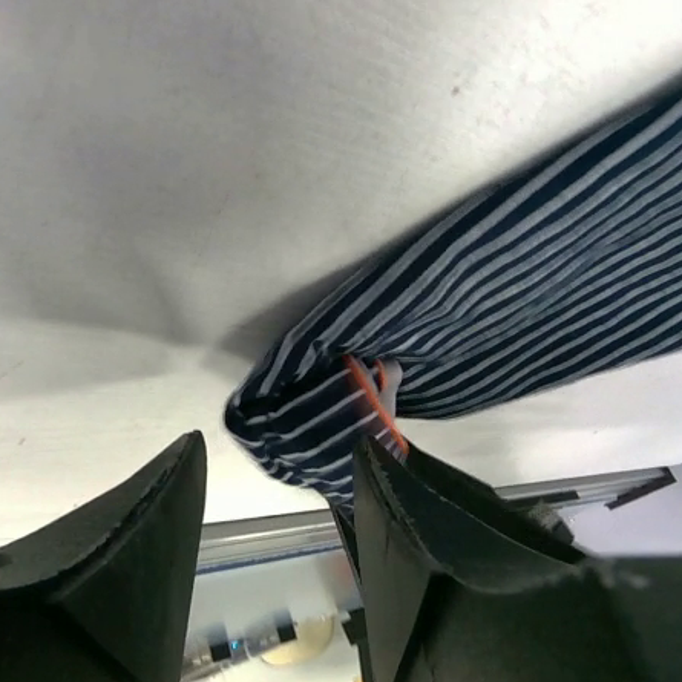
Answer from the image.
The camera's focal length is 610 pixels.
whats the distance to the striped cloth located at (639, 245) from the gripper fingers
Measure in cm.
=> 11.6 centimetres
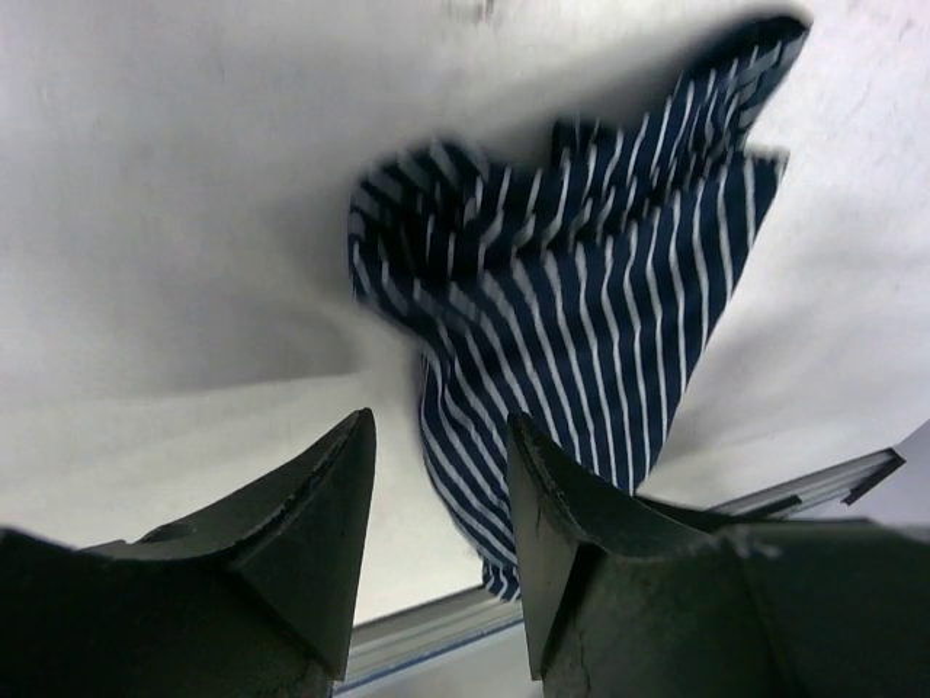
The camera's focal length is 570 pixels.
whats the distance to the striped cloth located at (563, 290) from the gripper fingers
Measure in cm.
=> 4.7 centimetres
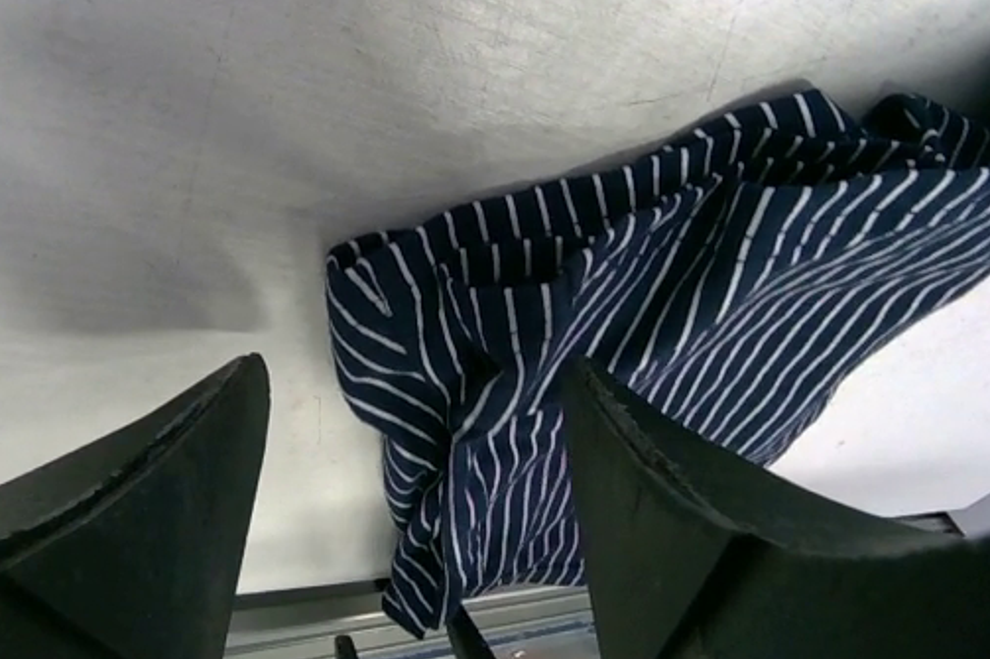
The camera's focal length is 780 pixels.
whats the distance to the striped cloth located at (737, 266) from the gripper fingers
Measure in cm.
=> 7.2 centimetres
